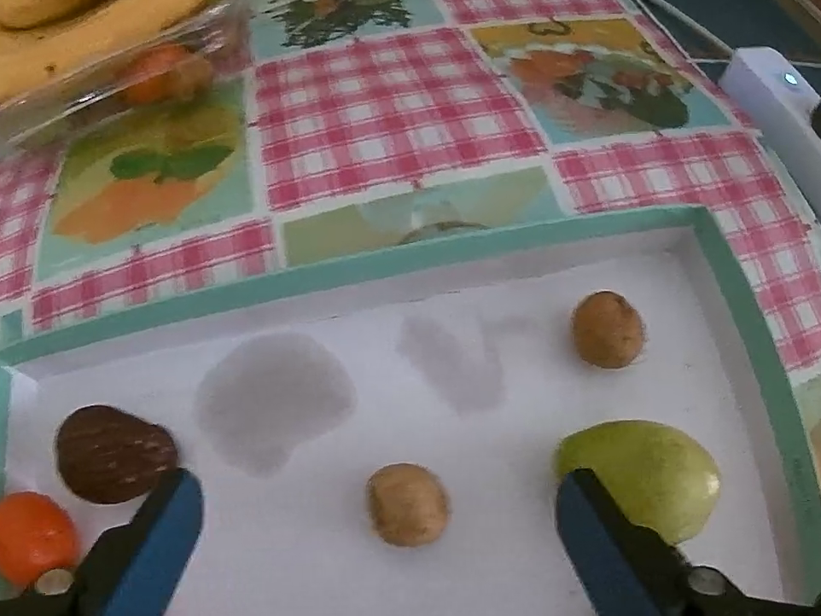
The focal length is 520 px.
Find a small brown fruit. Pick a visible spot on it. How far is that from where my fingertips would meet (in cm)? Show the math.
Where the fingertips would meet: at (379, 480), depth: about 12.9 cm
Small brown fruit: at (407, 503), depth: about 14.5 cm
Forward = object depth - fingertip depth = 14.5 - 12.9 = 1.6 cm
Right of the fingertips: about 0.8 cm
Down from the fingertips: about 1.2 cm
Straight-line distance = sqrt(forward^2 + right^2 + down^2) = sqrt(1.6^2 + 0.8^2 + 1.2^2) = 2.2 cm
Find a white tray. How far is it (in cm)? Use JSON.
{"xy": [361, 270], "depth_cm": 17.4}
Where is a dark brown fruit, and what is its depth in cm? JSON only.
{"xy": [113, 452], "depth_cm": 15.2}
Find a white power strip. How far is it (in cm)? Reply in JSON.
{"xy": [803, 125], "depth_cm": 18.9}
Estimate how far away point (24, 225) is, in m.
0.226
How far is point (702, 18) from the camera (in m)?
0.266
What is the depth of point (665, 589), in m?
0.064
